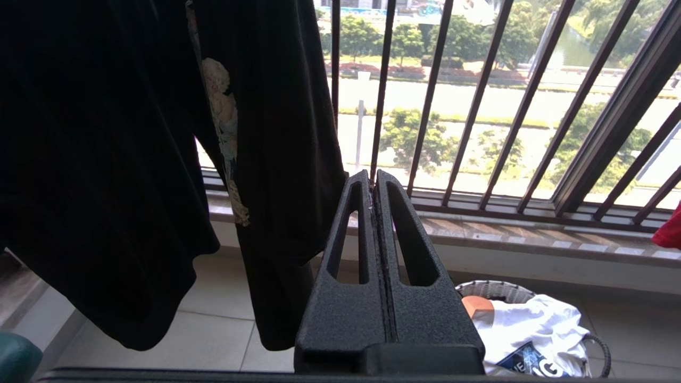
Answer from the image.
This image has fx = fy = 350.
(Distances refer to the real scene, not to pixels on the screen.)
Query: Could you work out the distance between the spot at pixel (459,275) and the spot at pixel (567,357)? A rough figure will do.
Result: 70 cm
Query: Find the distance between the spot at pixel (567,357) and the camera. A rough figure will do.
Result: 70 cm
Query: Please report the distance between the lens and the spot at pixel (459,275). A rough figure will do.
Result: 140 cm
